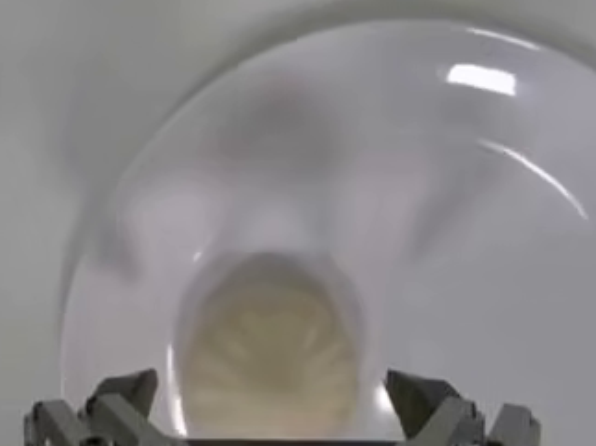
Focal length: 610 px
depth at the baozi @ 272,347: 289 millimetres
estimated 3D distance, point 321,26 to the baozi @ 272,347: 158 millimetres
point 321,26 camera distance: 306 millimetres
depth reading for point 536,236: 306 millimetres
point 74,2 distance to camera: 296 millimetres
